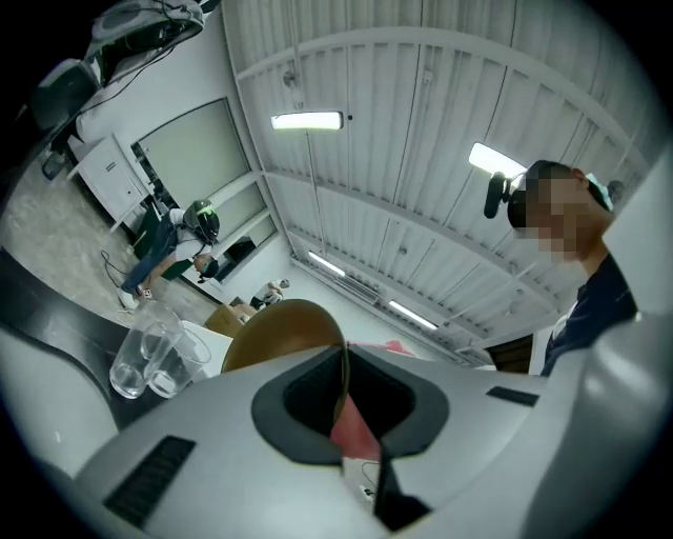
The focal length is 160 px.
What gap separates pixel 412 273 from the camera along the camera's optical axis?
2907mm

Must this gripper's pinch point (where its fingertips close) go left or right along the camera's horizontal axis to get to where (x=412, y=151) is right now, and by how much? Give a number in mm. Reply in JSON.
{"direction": "right", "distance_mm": 800}

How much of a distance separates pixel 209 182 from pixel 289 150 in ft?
5.499

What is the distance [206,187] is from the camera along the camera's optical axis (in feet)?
7.698

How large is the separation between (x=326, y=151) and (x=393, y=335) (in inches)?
182.09

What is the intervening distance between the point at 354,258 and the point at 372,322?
2056mm

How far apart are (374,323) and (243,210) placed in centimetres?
460.8

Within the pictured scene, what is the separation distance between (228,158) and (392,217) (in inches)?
127.99

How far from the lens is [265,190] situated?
11.132 feet

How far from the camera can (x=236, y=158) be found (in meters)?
2.496

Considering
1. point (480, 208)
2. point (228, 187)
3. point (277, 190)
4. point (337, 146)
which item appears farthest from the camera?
point (277, 190)

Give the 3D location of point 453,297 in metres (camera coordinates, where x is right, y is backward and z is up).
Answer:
(2.201, -2.628, -0.558)

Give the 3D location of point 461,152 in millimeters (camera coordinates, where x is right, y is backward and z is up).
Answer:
(1197, -1112, 1137)

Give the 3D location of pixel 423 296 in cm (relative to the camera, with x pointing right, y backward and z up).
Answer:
(183.7, -318.6, -61.0)

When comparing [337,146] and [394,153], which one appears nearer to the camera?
[394,153]

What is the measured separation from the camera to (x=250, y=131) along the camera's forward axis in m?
2.156

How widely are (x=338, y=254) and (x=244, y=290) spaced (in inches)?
111.79

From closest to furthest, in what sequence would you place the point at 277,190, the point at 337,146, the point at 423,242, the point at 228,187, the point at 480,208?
the point at 480,208 → the point at 337,146 → the point at 423,242 → the point at 228,187 → the point at 277,190

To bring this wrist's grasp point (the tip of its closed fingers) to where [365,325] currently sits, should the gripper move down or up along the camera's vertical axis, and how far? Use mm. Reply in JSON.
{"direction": "down", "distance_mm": 1624}

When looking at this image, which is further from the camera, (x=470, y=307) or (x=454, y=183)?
(x=470, y=307)

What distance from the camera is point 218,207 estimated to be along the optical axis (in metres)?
2.750

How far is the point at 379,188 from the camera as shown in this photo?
6.710ft

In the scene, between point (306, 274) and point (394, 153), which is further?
point (306, 274)

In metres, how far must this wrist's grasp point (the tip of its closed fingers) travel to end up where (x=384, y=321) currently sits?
4.802

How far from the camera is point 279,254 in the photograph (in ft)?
15.403

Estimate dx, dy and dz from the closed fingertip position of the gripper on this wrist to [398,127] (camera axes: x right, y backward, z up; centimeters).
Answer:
(62.0, -118.6, 153.8)

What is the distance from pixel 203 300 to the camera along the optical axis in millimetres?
2831
